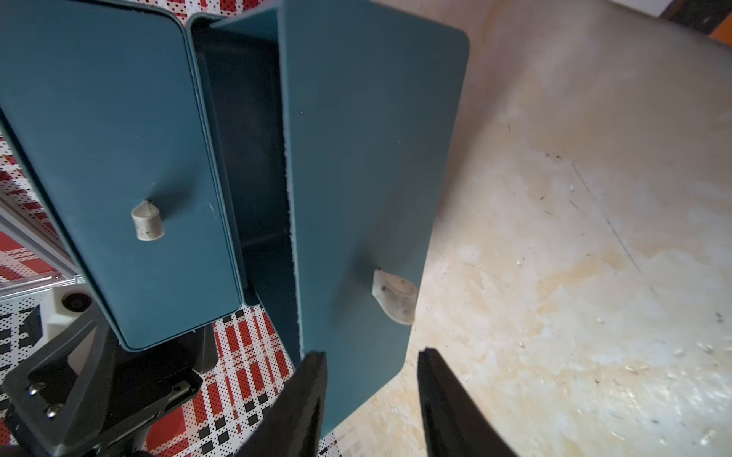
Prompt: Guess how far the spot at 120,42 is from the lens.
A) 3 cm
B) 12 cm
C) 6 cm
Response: B)

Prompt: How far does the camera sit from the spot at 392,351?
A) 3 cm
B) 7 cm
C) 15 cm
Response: C)

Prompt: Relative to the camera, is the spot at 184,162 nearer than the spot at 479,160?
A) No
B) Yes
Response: B)

